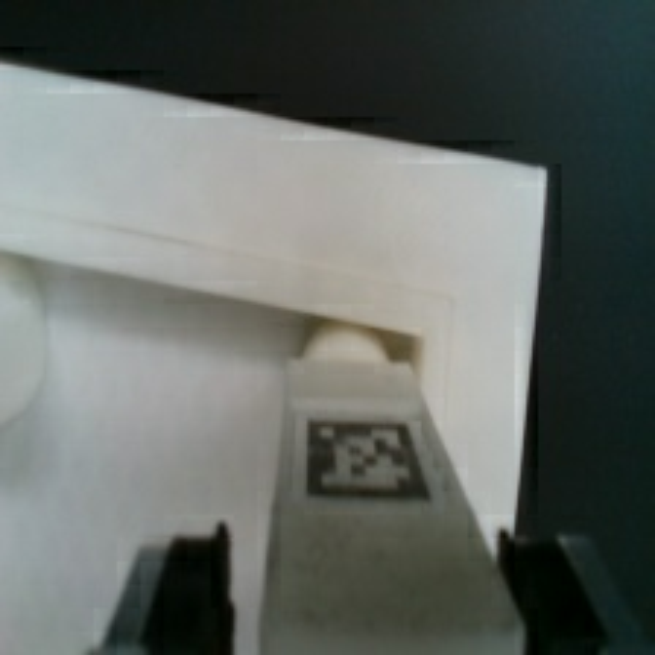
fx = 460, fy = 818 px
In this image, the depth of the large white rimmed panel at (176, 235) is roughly 11.8 centimetres.
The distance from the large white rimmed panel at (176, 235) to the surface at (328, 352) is 4.3 centimetres.
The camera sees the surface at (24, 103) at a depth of 11.7 centimetres.
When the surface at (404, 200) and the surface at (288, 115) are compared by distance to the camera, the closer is the surface at (404, 200).
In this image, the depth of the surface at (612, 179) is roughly 14.0 centimetres.
